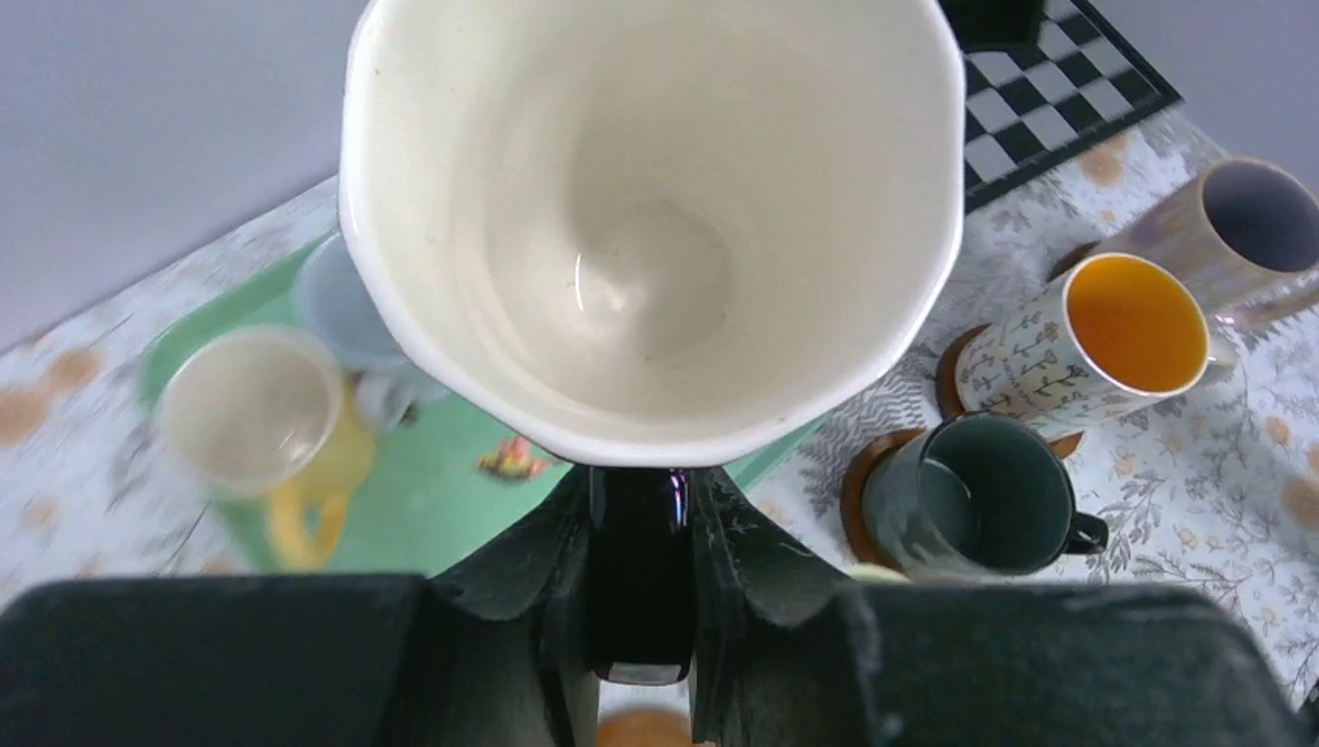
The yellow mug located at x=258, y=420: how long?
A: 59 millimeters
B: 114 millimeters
B
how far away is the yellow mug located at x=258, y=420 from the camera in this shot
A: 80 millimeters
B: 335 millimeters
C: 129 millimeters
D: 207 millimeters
B
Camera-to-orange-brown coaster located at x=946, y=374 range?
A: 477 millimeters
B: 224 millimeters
A
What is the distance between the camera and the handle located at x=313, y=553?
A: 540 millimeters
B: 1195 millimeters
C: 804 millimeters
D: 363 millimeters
D
